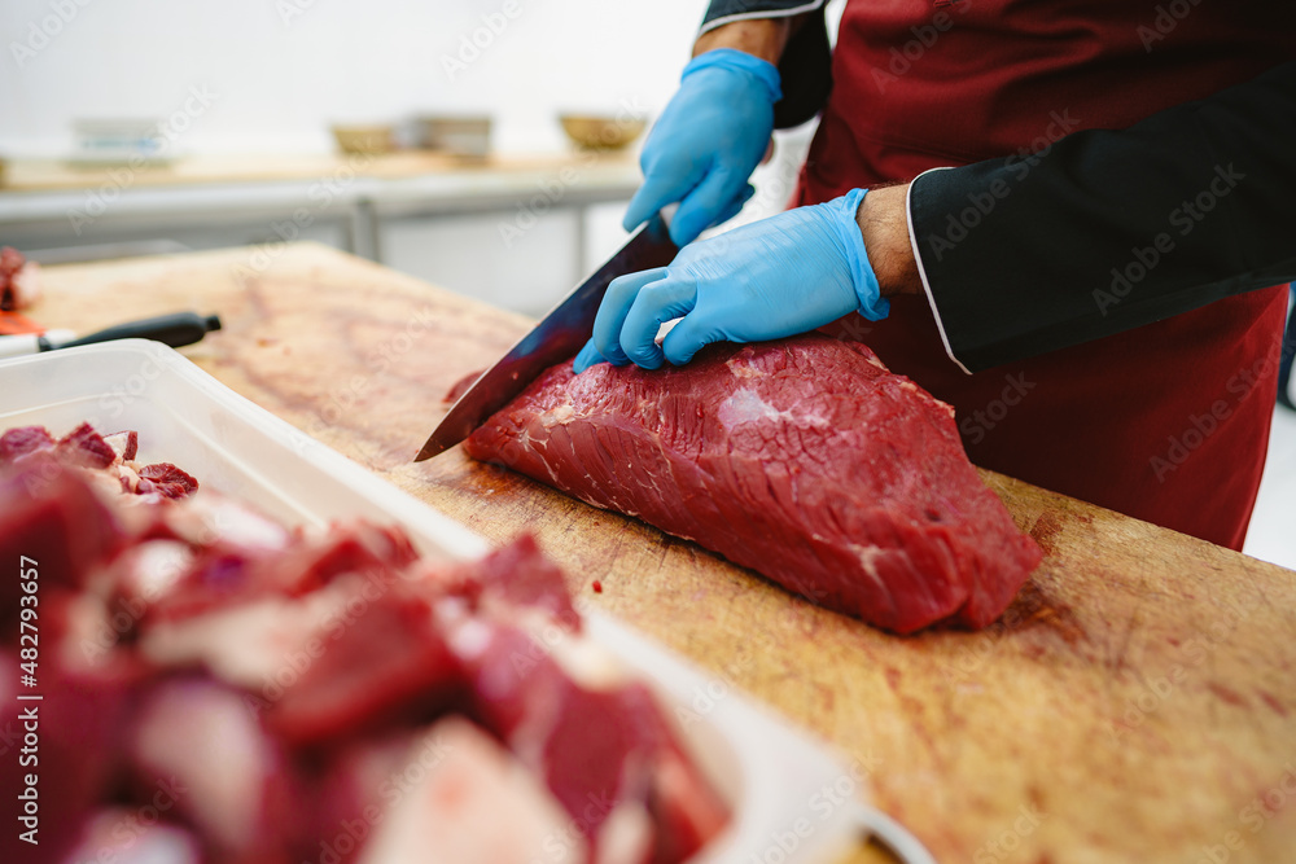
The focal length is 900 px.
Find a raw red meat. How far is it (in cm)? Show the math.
Location: (782, 474)
Opposite edges: (521, 397), (1038, 552)
Size in the image = sqrt((1038 - 521)^2 + (552 - 397)^2) = 540 px
Real size: about 27.8 cm
Depth = focal length * real size / size in the image = 900 * 27.8 / 540 = 46.3 cm
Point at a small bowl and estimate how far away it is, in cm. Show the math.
Location: (601, 130)
Opposite edges: (563, 128), (642, 132)
Size in the image = sqrt((642 - 563)^2 + (132 - 128)^2) = 79 px
Real size: about 14.6 cm
Depth = focal length * real size / size in the image = 900 * 14.6 / 79 = 166.3 cm
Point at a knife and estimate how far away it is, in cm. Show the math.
Location: (548, 338)
Opposite edges: (414, 460), (665, 229)
Size in the image = sqrt((665 - 414)^2 + (460 - 229)^2) = 341 px
Real size: about 22.0 cm
Depth = focal length * real size / size in the image = 900 * 22.0 / 341 = 58.1 cm
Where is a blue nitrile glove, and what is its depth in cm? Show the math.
Location: (741, 288)
Opposite edges: (581, 350), (863, 249)
Size in the image = sqrt((863 - 581)^2 + (350 - 249)^2) = 300 px
Real size: about 16.8 cm
Depth = focal length * real size / size in the image = 900 * 16.8 / 300 = 50.4 cm
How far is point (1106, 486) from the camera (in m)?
0.591
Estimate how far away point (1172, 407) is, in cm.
57.3
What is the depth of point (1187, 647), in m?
0.422
